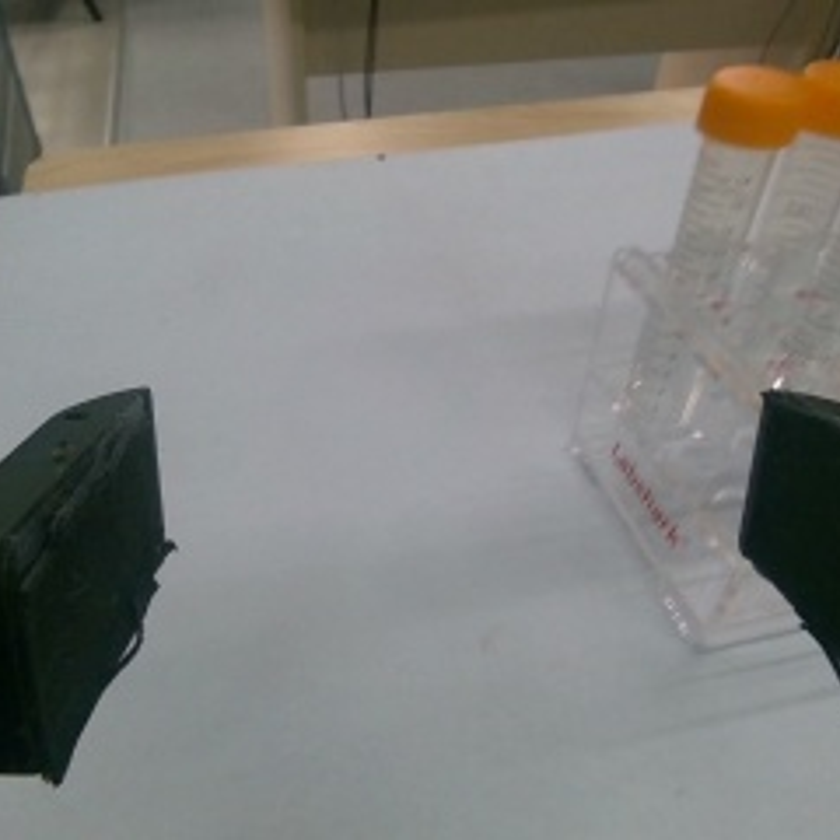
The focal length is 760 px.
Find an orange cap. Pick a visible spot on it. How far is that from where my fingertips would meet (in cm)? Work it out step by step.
Where the fingertips would meet: pixel (441, 433), depth ≈ 11.2 cm
Orange cap: pixel (754, 96), depth ≈ 15.8 cm
Forward = object depth - fingertip depth = 15.8 - 11.2 = 4.6 cm
Right of the fingertips ≈ 7.0 cm
Down from the fingertips ≈ -7.0 cm
Distance = sqrt(forward^2 + right^2 + down^2) = sqrt(4.6^2 + 7.0^2 + (-7.0)^2) = 10.9 cm
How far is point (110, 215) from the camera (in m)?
0.37
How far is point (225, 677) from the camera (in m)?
0.19
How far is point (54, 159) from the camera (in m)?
0.46
